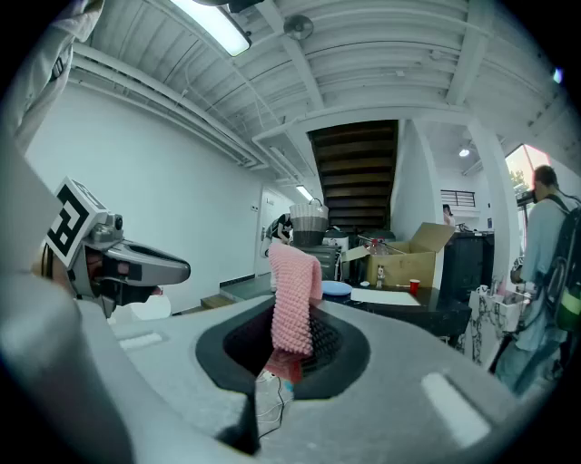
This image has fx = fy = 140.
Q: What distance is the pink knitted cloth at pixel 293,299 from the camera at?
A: 0.08m.
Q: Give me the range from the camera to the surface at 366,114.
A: 1.18m.
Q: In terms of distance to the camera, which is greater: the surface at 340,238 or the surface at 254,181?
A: The surface at 254,181.
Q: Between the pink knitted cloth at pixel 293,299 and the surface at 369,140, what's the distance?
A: 2.38m.
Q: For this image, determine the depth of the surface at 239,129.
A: 1.87m.
